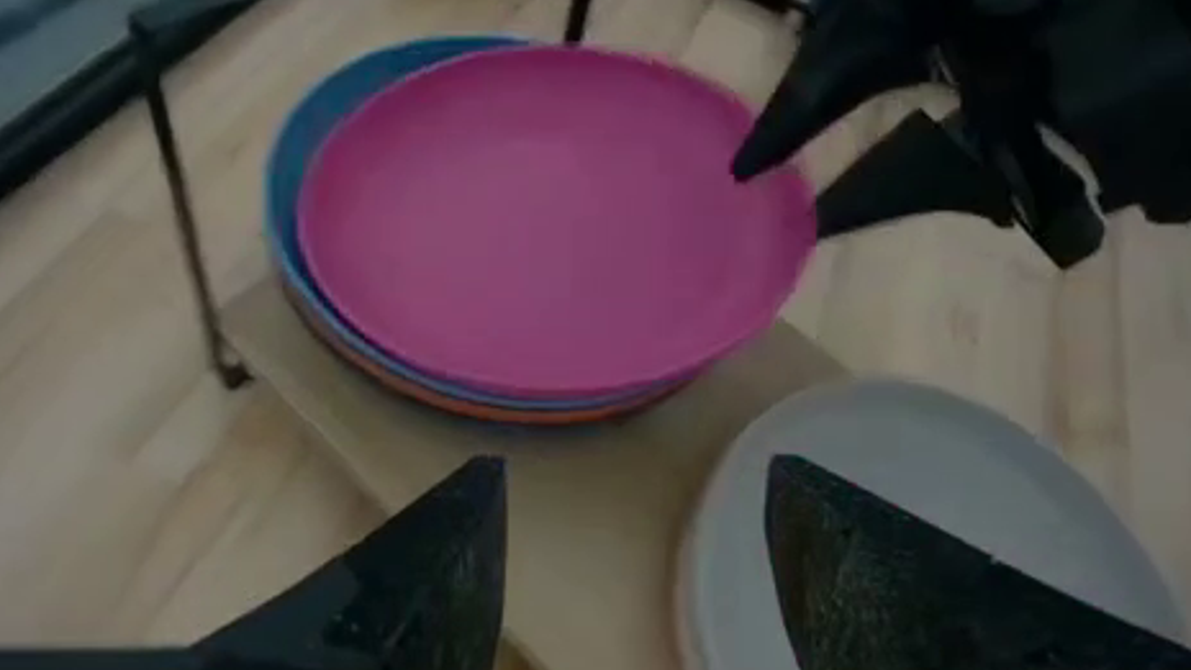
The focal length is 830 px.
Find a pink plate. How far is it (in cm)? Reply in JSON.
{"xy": [548, 209], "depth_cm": 34.9}
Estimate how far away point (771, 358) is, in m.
0.371
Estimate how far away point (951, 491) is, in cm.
34.7
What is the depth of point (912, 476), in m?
0.344
